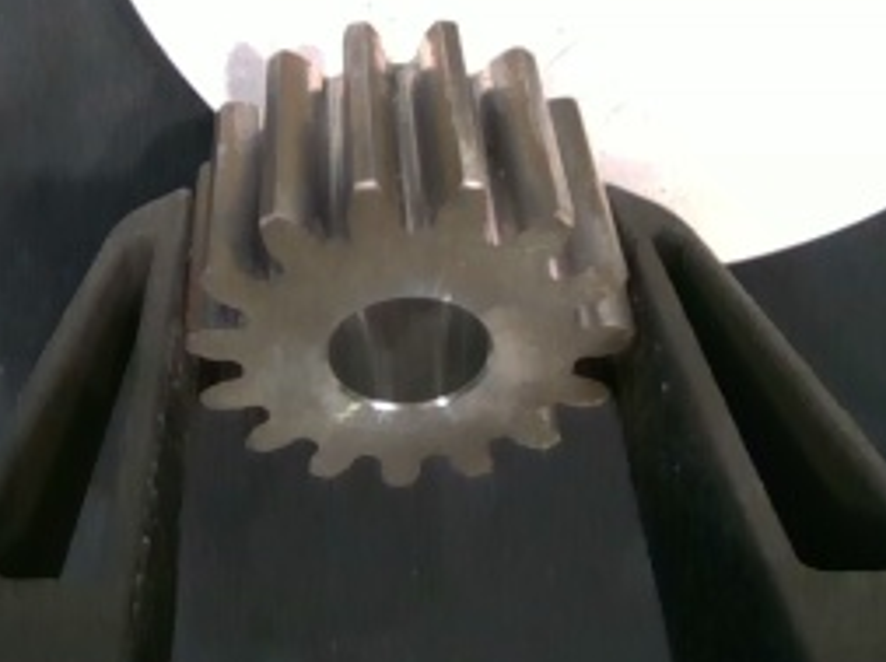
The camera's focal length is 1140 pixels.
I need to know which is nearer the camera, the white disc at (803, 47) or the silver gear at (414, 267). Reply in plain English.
Out of the white disc at (803, 47) and the silver gear at (414, 267), closest to the camera is the silver gear.
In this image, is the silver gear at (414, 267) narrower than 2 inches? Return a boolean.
True
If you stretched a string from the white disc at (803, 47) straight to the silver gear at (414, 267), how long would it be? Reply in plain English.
Measured point to point, the white disc at (803, 47) and the silver gear at (414, 267) are 2.8 inches apart.
